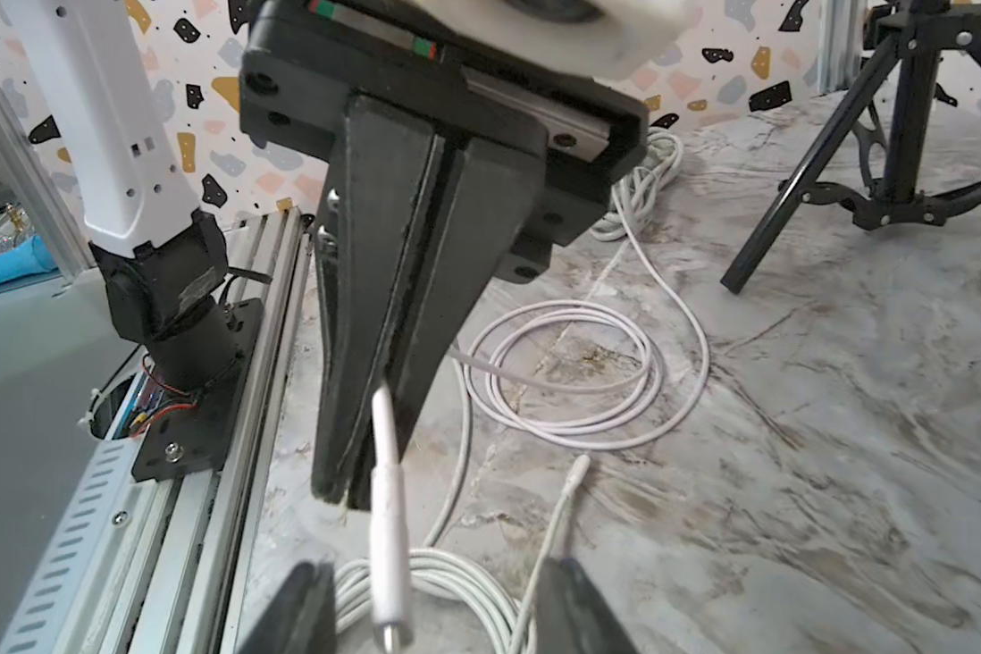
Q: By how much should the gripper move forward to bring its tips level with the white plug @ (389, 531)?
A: Roughly 0.2 in.
